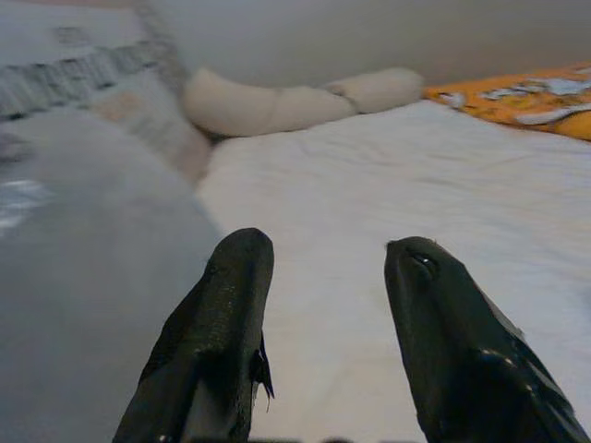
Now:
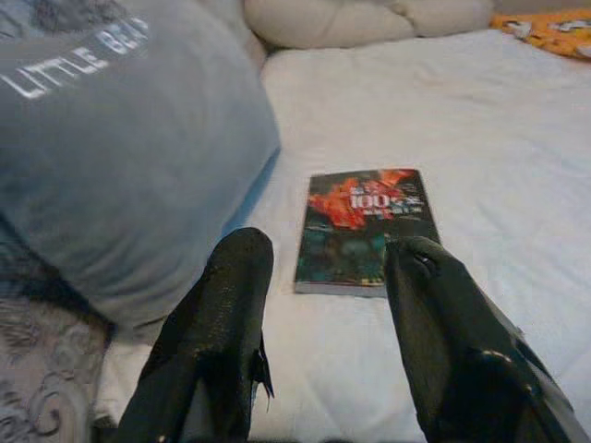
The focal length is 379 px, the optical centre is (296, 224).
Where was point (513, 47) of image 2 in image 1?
[451, 118]
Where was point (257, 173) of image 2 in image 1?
hidden
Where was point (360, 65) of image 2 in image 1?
[307, 149]
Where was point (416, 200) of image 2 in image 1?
hidden
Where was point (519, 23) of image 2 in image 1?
[450, 94]
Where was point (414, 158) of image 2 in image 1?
hidden
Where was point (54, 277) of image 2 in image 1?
out of view
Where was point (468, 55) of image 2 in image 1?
[412, 130]
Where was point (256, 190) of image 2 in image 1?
hidden
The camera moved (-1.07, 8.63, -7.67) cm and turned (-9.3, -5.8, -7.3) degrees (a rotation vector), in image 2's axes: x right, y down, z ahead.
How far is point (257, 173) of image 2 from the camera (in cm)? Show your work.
Match in image 1: hidden, so can't triangulate
Estimated depth ~ 48.7 cm
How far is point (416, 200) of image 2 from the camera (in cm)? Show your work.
Match in image 1: hidden, so can't triangulate
Estimated depth ~ 45.3 cm
